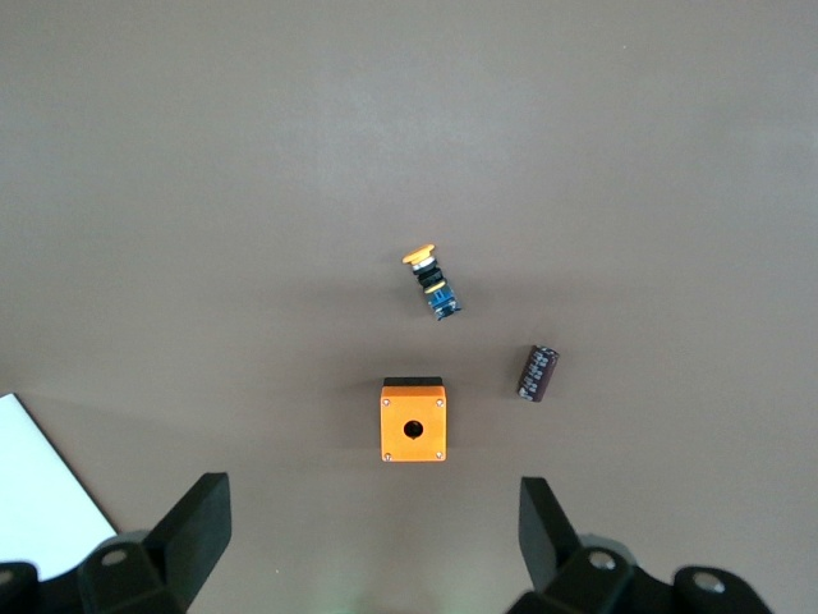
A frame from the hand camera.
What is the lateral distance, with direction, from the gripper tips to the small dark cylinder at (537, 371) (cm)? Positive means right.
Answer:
16.0
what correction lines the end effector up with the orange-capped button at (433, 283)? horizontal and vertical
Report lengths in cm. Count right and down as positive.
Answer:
3.8, -4.3
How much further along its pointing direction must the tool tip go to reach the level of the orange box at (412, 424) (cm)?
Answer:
38.3
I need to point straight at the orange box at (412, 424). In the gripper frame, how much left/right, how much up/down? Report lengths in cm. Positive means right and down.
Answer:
1.4, 11.5
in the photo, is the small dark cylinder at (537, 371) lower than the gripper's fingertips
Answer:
nope
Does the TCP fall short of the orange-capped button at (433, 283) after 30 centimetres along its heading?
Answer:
yep
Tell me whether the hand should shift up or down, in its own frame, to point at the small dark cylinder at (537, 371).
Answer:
down
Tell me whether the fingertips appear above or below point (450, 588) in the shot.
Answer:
above
